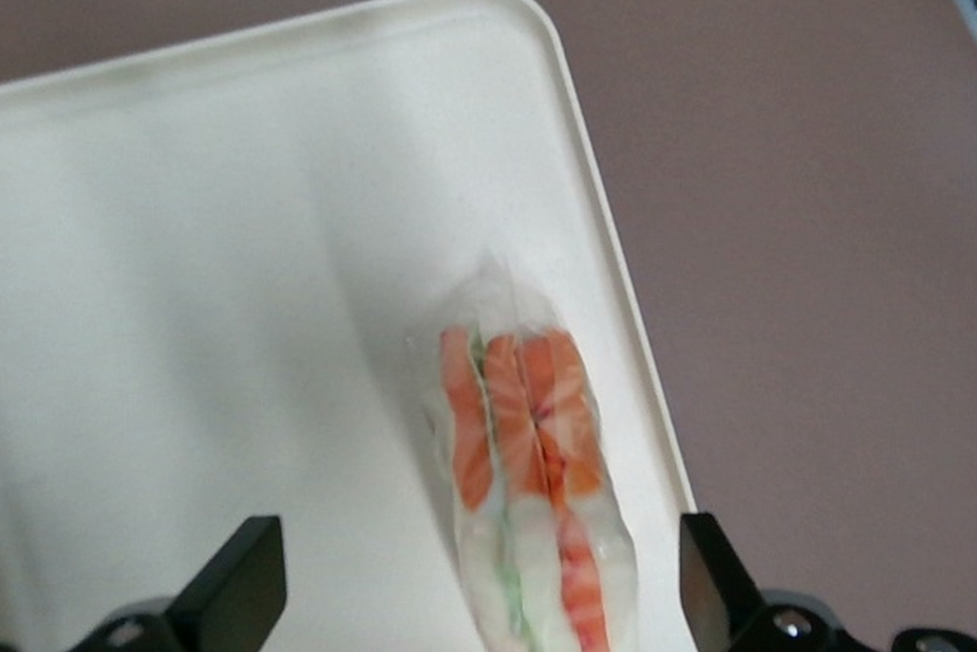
Query: Give the pixel coordinates of the sandwich.
Result: <526, 500>
Query: How far does the tray located at <193, 271> sit to either side of the jaws? No need to be exact.
Result: About 0.12 metres to the left, I think.
